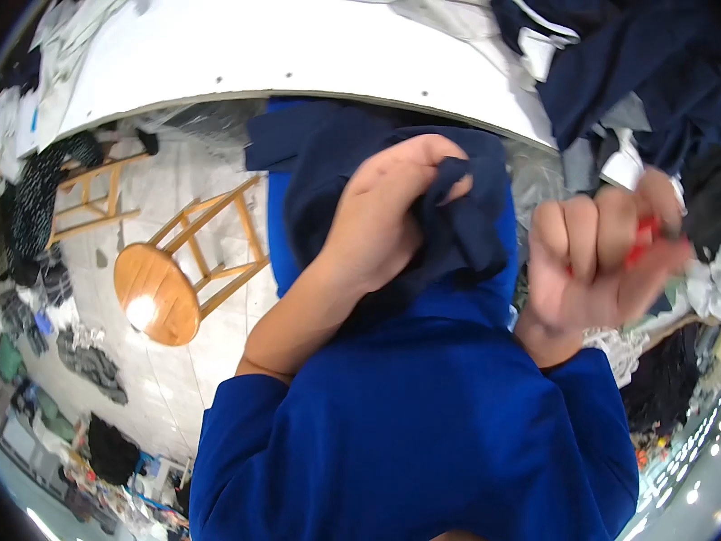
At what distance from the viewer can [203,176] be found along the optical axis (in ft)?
3.16

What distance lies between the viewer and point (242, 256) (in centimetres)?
116.7

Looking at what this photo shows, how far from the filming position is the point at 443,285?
31.5cm

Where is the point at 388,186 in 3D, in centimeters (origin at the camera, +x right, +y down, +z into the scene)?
(1.5, -4.7, 14.9)

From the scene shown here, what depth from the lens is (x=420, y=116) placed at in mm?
329

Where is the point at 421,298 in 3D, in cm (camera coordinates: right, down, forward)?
(6.9, 3.1, 30.6)

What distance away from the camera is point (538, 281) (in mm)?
150

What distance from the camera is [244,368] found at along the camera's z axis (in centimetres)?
29.0

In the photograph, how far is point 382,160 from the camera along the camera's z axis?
0.15 metres

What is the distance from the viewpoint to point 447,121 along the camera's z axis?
332 mm

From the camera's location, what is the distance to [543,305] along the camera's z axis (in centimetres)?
15.0
